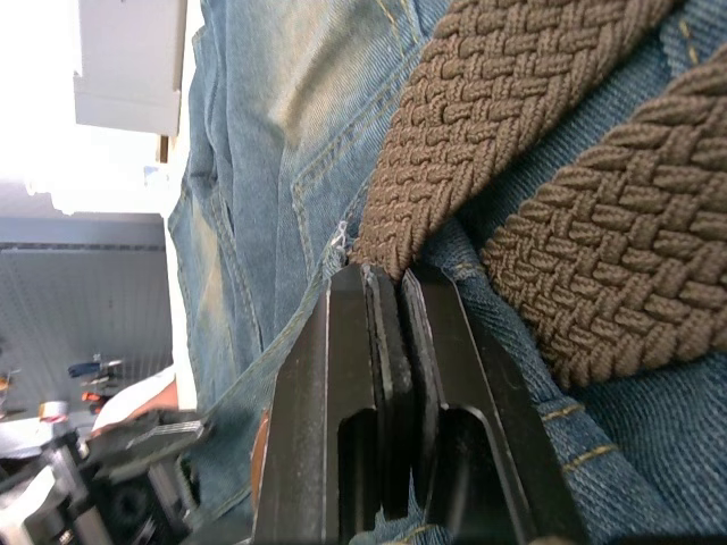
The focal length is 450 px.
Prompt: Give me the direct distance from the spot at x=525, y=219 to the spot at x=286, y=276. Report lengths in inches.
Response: About 5.0 in apart.

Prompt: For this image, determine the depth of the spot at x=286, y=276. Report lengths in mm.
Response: It's 191 mm away.

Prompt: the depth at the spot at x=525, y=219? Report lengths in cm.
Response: Around 8.0 cm.

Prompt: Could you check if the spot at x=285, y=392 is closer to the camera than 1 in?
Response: no

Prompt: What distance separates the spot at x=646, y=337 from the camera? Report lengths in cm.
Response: Somewhere near 6.6 cm.

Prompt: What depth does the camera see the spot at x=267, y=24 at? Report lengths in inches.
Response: Roughly 8.4 in.

